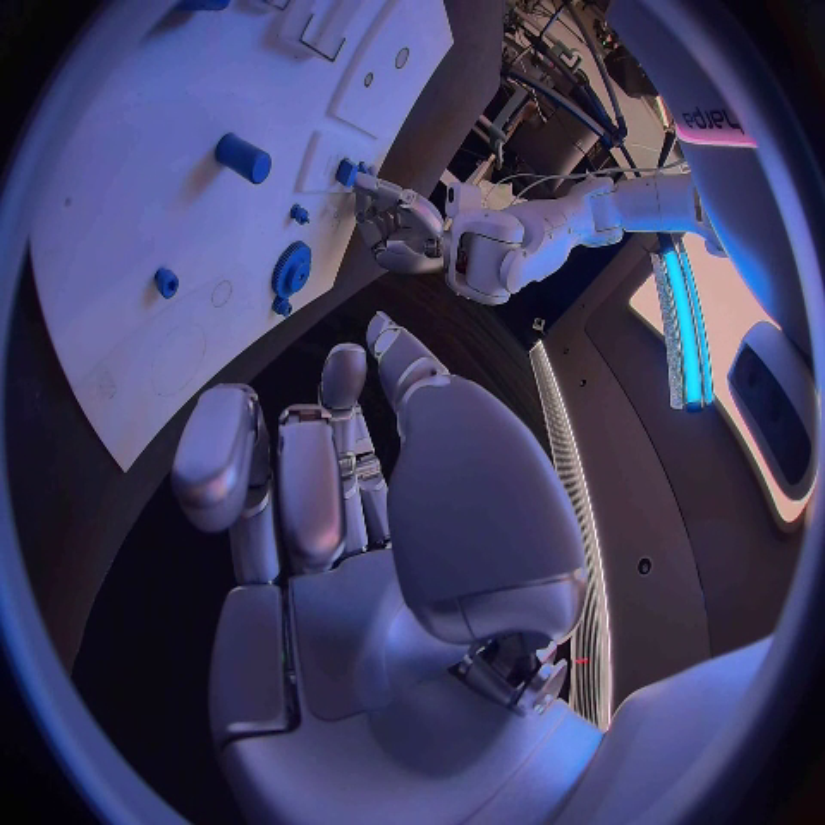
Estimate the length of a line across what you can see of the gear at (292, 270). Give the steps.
True size ≈ 5.8 cm
Opposite edges: (280, 295), (305, 245)
Size in pixels = √((305 − 280)² + (295 − 245)²) = 56 px
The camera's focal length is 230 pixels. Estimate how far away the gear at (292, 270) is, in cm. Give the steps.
Depth = focal length × true size / size in pixels = 230 × 5.8 / 56 = 23.8 cm
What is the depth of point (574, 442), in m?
1.68
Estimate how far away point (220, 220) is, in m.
0.12
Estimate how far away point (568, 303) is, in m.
2.42
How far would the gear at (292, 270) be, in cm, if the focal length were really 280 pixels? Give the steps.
Depth = focal length × true size / size in pixels = 280 × 5.8 / 56 = 29.0 cm
